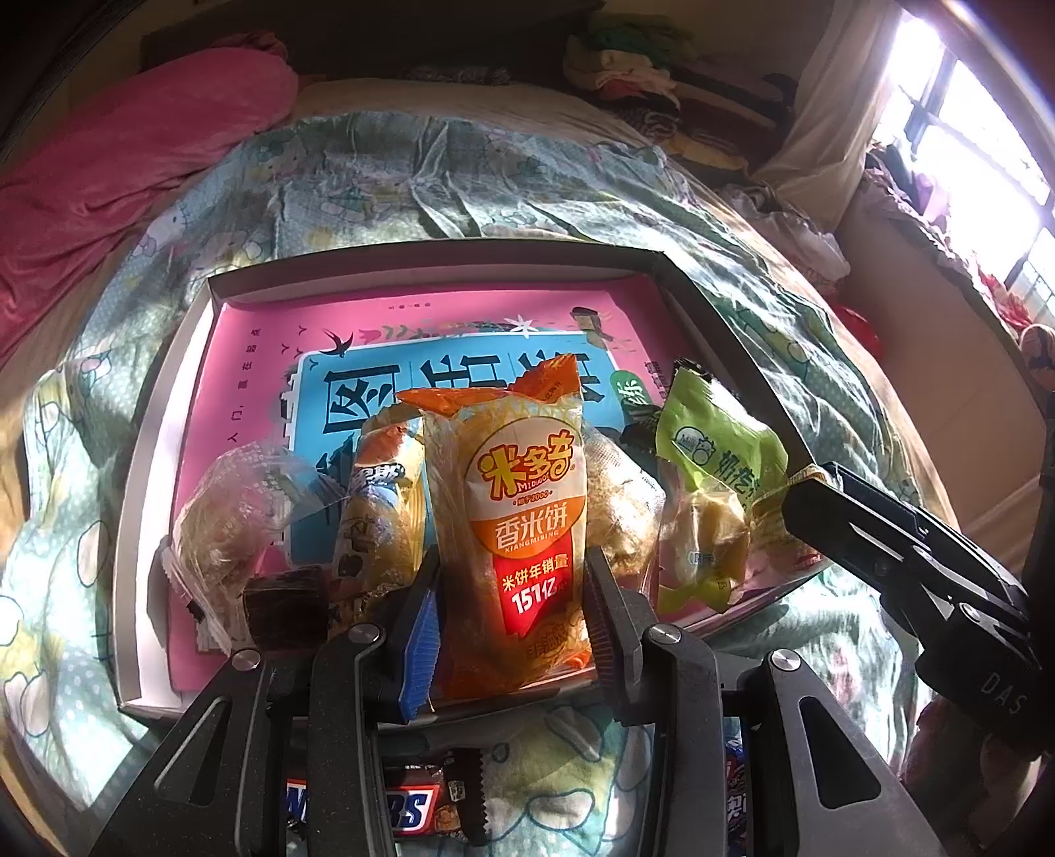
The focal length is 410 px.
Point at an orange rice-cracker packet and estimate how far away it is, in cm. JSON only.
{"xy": [503, 453], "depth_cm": 9.6}
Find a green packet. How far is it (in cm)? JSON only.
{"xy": [709, 432], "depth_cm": 15.1}
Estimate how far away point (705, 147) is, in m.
1.119
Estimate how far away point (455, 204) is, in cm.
31.2
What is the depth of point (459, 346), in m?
0.205
